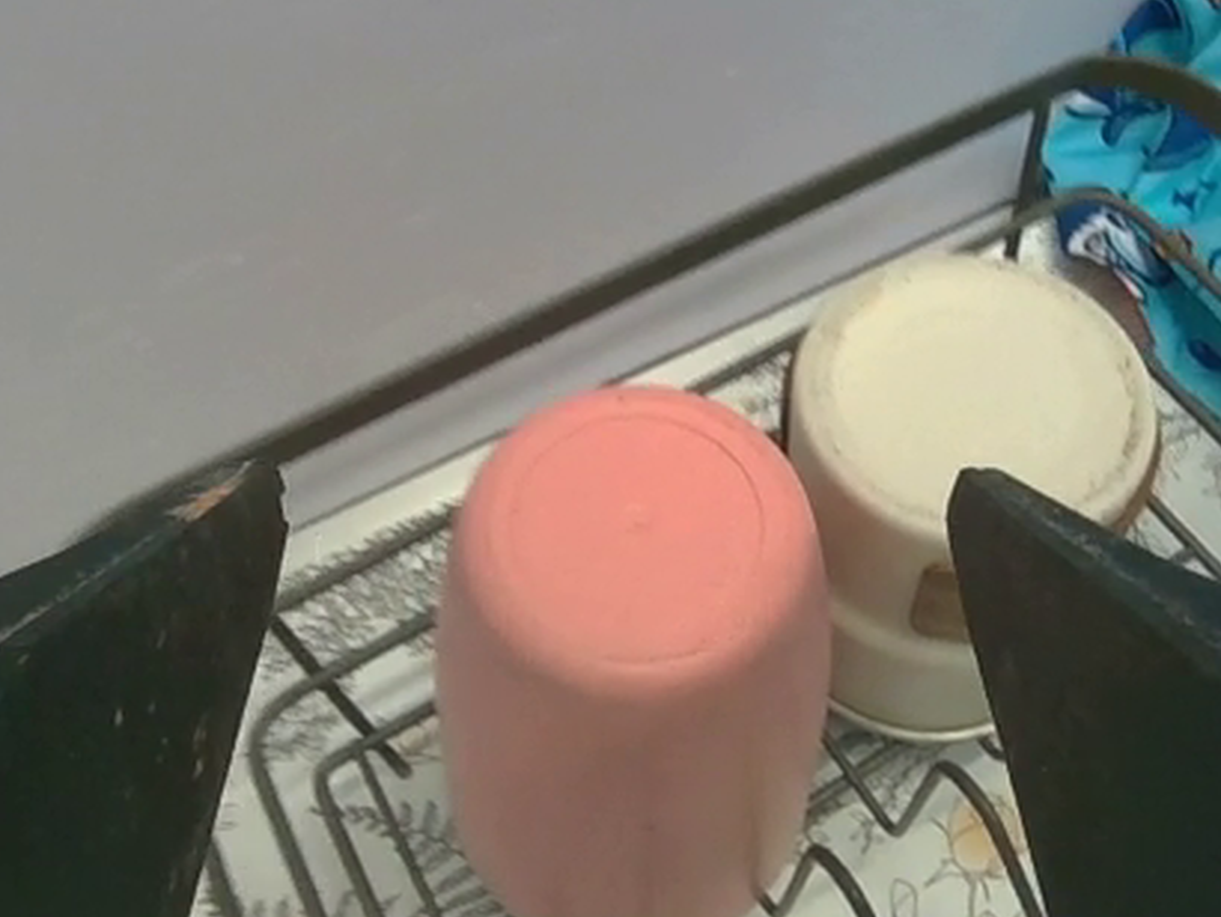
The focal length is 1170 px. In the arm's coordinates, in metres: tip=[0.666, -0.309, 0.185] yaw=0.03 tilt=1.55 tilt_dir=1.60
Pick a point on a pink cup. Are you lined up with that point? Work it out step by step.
Pink cup: at (632, 611)
Where the gripper would land if it went straight down: (617, 580)
Error right in the image: about 0.002 m
Error up in the image: about -0.004 m
Image right, in the arm's axes = (cos(yaw), sin(yaw)) = (cos(0.03), sin(0.03)) = (1.000, 0.030)
Image up, in the arm's axes = (-sin(yaw), cos(yaw)) = (-0.030, 1.000)
Move = error right * image right + error up * image up = 0.002 * (1.000, 0.030) + (-0.004) * (-0.030, 1.000) = (0.002, -0.004) m
Goal = tip + move = (0.666, -0.309) + (0.002, -0.004) = (0.668, -0.313) m
Distance to move = sqrt(0.002^2 + (-0.004)^2) = 0.004 m
Lined up (within 0.02 m)? 0.004 < 0.02, so yes
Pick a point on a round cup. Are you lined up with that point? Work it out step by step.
Round cup: at (942, 364)
Where the gripper would land if it went straight down: (617, 580)
Error right in the image: about 0.058 m
Error up in the image: about 0.052 m
Image right, in the arm's axes = (cos(yaw), sin(yaw)) = (cos(0.03), sin(0.03)) = (1.000, 0.030)
Image up, in the arm's axes = (-sin(yaw), cos(yaw)) = (-0.030, 1.000)
Move = error right * image right + error up * image up = 0.058 * (1.000, 0.030) + 0.052 * (-0.030, 1.000) = (0.056, 0.054) m
Goal = tip + move = (0.666, -0.309) + (0.056, 0.054) = (0.722, -0.255) m
Distance to move = sqrt(0.056^2 + 0.054^2) = 0.078 m
Lined up (within 0.02 m)? 0.078 >= 0.02, so no
